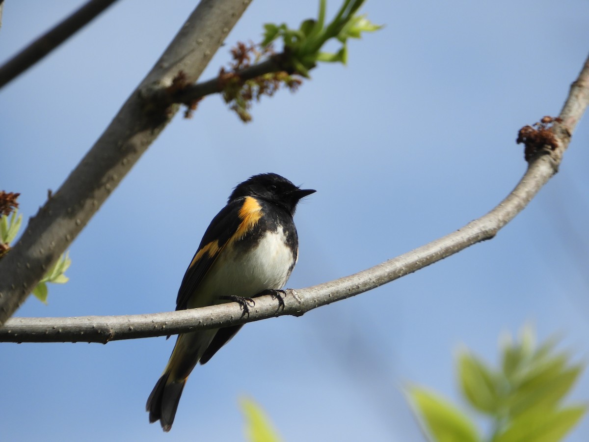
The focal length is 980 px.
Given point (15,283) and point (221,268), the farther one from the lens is point (221,268).
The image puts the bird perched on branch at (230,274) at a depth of 40.9 centimetres.
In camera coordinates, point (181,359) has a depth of 43.0 centimetres.
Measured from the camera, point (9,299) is 21.7 centimetres away.
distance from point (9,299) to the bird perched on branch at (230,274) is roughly 19.6 centimetres
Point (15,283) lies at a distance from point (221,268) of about 19.7 centimetres.
